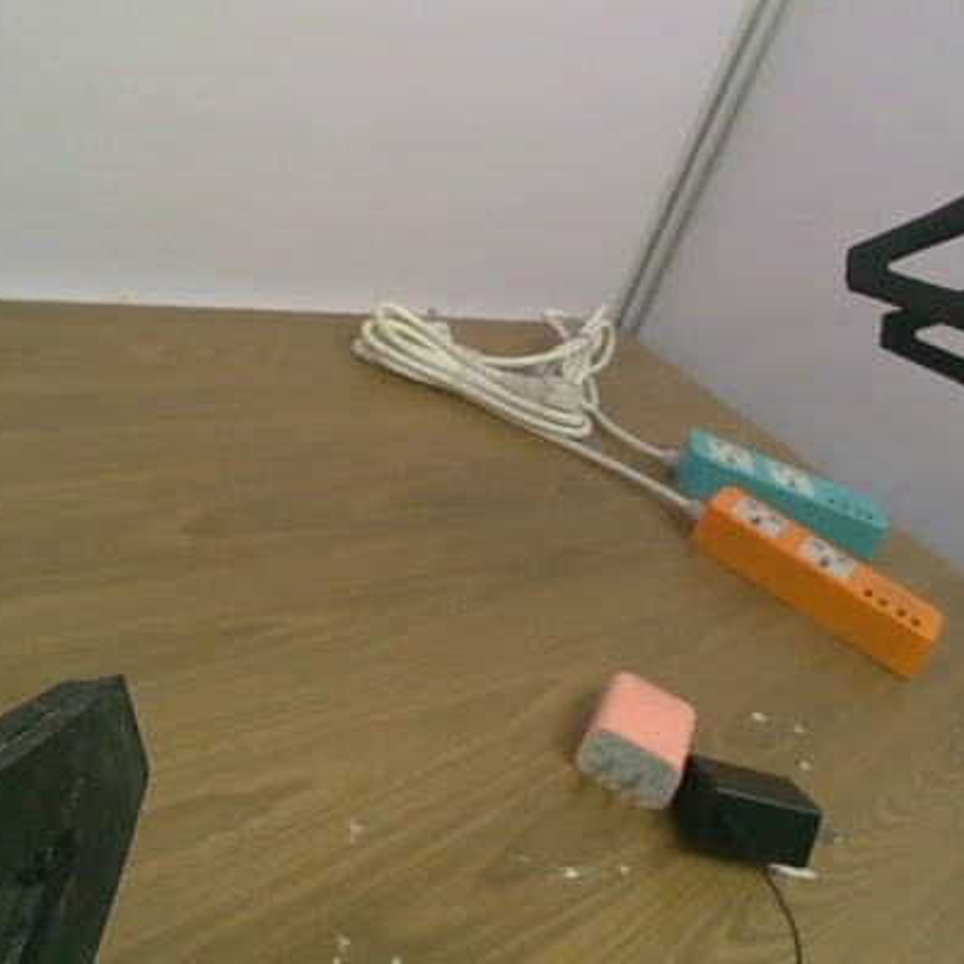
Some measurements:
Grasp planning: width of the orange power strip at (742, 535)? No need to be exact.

approx. 2in

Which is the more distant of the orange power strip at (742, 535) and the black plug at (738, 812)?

the orange power strip

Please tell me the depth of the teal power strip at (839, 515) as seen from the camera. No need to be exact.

approx. 27in

